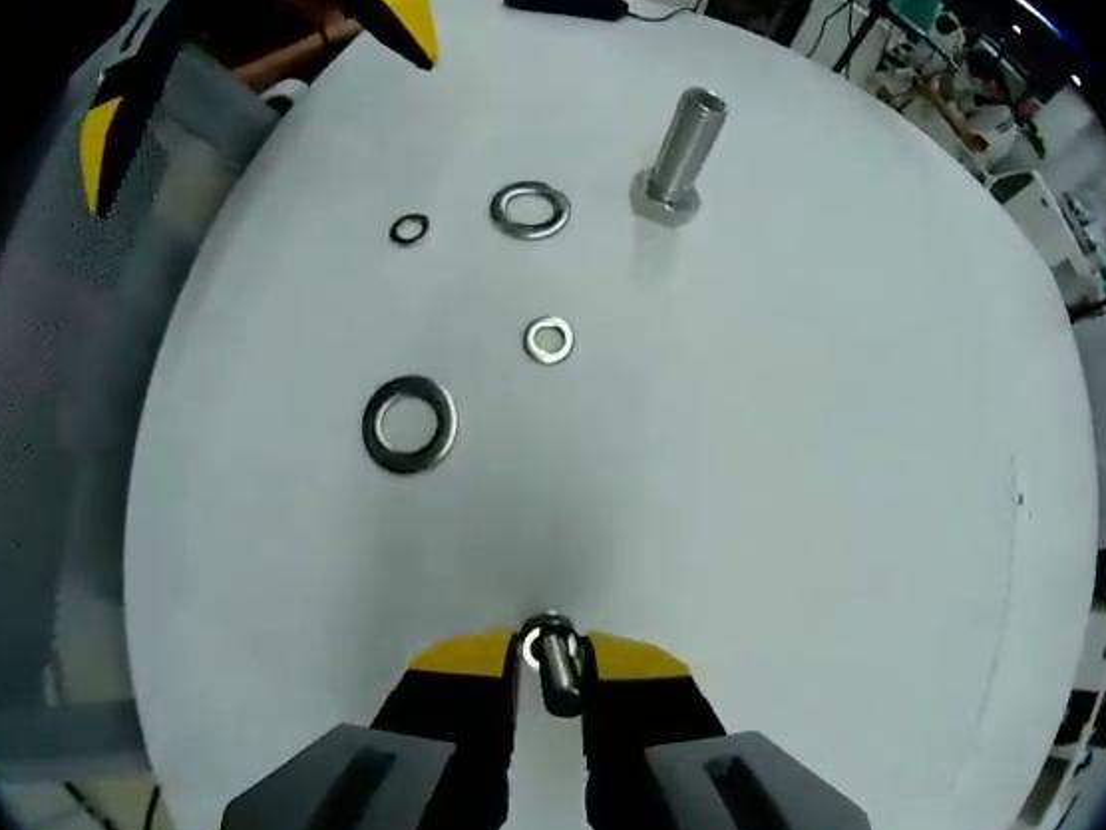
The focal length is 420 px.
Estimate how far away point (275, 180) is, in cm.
17.0
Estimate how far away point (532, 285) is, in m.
0.160
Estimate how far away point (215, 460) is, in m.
0.144
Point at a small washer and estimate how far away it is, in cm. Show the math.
Position in the image: (550, 323)
Edge pixels: (524, 340), (573, 340)
Apparent size = 573 − 524 = 49 px
True size ≈ 1.9 cm
Depth = focal length × true size ÷ apparent size = 420 × 1.9 ÷ 49 = 16.3 cm
